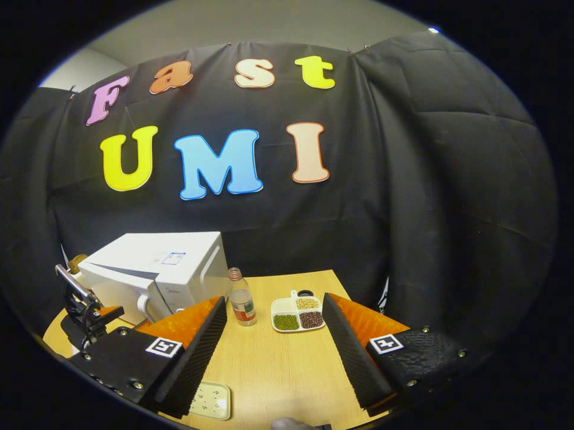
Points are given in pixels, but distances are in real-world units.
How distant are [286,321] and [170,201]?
67.1cm

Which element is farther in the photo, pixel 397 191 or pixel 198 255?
pixel 397 191

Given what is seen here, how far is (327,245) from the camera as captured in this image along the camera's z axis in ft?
2.831

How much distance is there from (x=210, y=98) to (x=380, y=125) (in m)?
0.760

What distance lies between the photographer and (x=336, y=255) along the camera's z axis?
2.895 ft

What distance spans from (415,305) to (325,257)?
1.696 ft

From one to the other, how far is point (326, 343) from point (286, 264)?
1.614 feet

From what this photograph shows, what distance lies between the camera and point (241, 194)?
75.5cm

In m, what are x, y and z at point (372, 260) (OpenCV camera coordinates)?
(0.445, 0.263, 0.903)

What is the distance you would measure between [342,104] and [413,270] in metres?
0.898

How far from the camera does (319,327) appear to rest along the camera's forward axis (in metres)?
0.428

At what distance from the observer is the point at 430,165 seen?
568 mm

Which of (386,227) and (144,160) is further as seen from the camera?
(386,227)

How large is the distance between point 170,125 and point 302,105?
584mm

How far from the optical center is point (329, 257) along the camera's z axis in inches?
34.53

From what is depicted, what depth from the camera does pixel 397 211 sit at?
710mm

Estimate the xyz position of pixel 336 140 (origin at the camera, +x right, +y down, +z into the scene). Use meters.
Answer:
(0.226, -0.381, 0.786)

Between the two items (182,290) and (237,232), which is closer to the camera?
(182,290)

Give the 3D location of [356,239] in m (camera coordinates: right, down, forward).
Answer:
(0.335, 0.130, 0.881)

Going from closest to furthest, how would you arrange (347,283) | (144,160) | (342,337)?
1. (342,337)
2. (144,160)
3. (347,283)

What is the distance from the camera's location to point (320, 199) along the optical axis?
0.820m

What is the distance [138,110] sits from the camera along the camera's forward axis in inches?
21.79

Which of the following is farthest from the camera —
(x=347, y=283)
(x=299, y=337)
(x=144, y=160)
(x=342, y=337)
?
(x=347, y=283)
